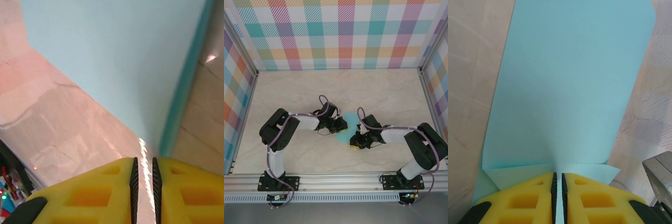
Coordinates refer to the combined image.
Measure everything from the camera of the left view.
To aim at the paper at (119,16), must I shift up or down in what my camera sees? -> Move up in the image.
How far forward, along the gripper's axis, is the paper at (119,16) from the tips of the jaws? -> The paper at (119,16) is 0.006 m ahead.
